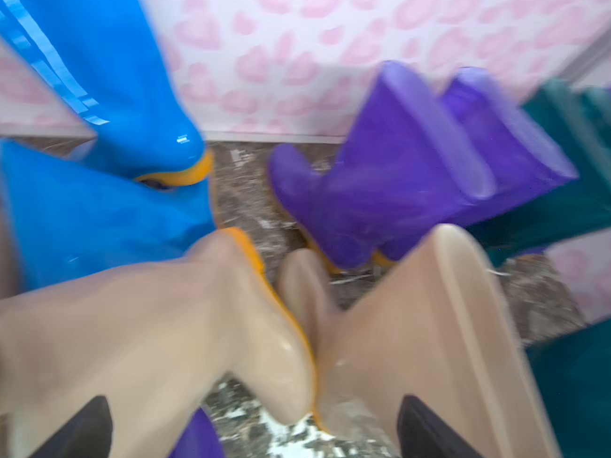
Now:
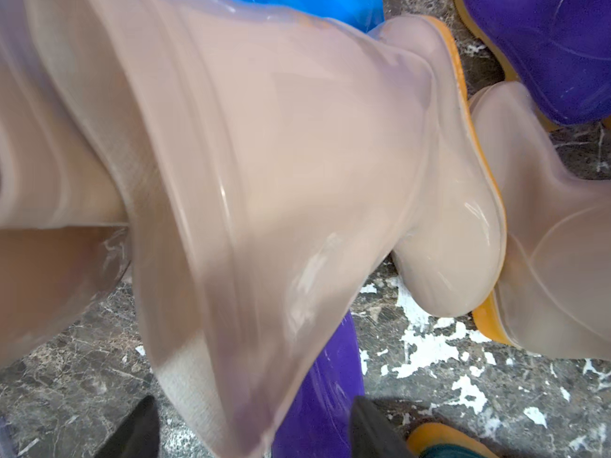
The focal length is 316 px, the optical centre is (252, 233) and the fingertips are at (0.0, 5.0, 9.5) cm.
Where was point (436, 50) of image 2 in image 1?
[231, 251]
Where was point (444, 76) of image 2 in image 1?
[238, 266]
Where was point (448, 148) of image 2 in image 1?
[251, 307]
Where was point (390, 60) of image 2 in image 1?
[193, 272]
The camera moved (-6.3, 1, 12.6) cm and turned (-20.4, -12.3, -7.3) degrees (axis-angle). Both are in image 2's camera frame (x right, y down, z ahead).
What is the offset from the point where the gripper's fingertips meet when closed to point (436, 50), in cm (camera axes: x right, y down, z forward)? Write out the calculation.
In image 1: (231, 251)
Lens distortion: small
Corrected for the turn = (231, 251) rotated by (20.4, 12.3, 7.3) degrees = (306, 137)
Shift in x = 306 - 436 = -130 px
Pixels from centre = 306 - 252 = 54 px
Depth = (focal length · move right - pixels from centre · move ahead) / shift = (316 · (-6.3) - 54 · 12.6) / (-130) = (-1990.8 - 680.4) / (-130) = -2671.2 / (-130) = 20.5 cm
Right of the camera ≈ 12.0 cm
Down from the camera ≈ -11.1 cm
From the fingertips = (right, down, depth) - fingertips = (12.0, -11.1, 20.5) - (0.0, 5.0, 9.5) = (12.0, -16.1, 11.0) cm
Is that point where the fingertips would close? no
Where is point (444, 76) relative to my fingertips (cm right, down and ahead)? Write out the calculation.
In image 1: (238, 266)
Lens distortion: small
Corrected for the turn = (238, 266) rotated by (20.4, 12.3, 7.3) degrees = (311, 154)
Shift in x = 311 - 444 = -133 px
Pixels from centre = 311 - 252 = 59 px
Depth = (focal length · move right - pixels from centre · move ahead) / shift = (316 · (-6.3) - 59 · 12.6) / (-133) = (-1990.8 - 743.4) / (-133) = -2734.2 / (-133) = 20.6 cm
Right of the camera ≈ 12.6 cm
Down from the camera ≈ -9.6 cm
From the fingertips = (right, down, depth) - fingertips = (12.6, -9.6, 20.6) - (0.0, 5.0, 9.5) = (12.6, -14.6, 11.1) cm
Is that point where the fingertips would close? no
